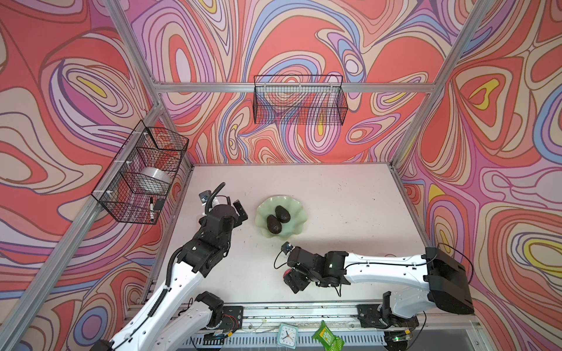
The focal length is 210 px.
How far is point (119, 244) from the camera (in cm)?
73.9
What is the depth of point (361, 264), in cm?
52.2
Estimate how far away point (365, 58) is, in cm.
86.4
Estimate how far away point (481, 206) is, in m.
0.723
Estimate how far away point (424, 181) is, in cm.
102.0
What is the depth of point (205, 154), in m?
1.217
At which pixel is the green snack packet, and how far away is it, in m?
(323, 331), 0.711 m
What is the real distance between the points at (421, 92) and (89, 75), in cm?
122.4
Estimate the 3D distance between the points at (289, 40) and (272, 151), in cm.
53.9
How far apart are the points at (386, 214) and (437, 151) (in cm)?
34.8
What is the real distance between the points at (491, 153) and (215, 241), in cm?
88.5
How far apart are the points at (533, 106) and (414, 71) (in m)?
0.442
